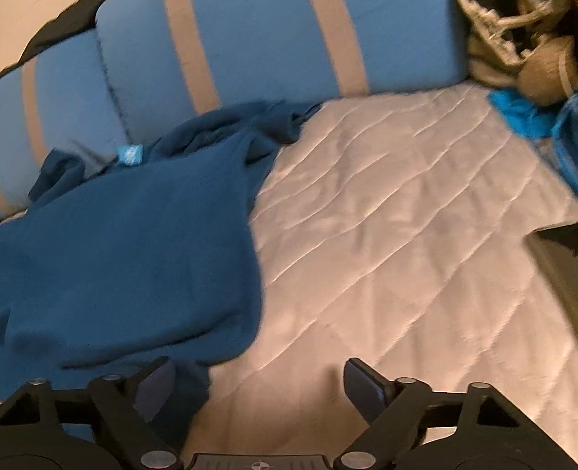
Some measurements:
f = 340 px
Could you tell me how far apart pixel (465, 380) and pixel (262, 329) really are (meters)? ~0.123 m
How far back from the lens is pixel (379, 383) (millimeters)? Close to 99 mm.
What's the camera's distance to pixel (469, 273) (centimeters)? I'd say 19.4 cm.
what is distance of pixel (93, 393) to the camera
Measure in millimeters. I'd estimate 72 mm.
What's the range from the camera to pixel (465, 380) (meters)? About 0.145 m from the camera.
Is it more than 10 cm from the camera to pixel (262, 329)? yes
